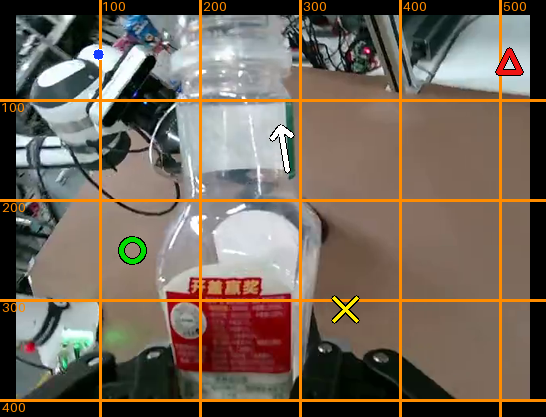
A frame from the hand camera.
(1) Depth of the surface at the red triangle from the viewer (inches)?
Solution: 22.7 inches
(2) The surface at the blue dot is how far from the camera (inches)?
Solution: 19.2 inches
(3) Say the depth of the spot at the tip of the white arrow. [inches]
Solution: 4.1 inches
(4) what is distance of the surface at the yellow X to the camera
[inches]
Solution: 22.1 inches
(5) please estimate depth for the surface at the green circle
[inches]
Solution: 38.5 inches
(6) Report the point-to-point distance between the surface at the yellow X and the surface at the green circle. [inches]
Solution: 28.0 inches
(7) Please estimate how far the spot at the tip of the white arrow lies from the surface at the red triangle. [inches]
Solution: 27.2 inches
